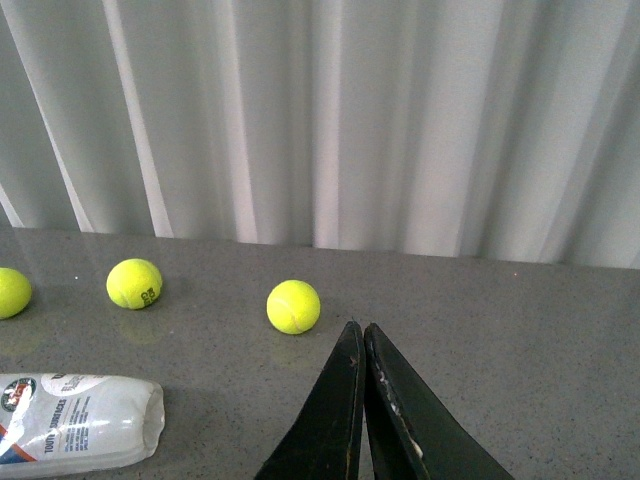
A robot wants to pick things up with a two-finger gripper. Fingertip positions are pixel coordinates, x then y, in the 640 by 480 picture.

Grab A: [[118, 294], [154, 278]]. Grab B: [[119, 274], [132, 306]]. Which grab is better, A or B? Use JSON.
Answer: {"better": "B", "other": "too_narrow"}

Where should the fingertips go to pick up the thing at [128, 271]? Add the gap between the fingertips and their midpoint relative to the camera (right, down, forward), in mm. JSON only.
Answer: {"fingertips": [[107, 299], [164, 273]], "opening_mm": 82, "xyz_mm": [-251, 56, 543]}

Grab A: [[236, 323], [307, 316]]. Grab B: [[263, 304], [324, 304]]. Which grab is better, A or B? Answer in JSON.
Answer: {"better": "B", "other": "finger_hits_object"}

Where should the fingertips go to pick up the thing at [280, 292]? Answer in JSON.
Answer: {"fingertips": [[259, 312], [328, 304]]}

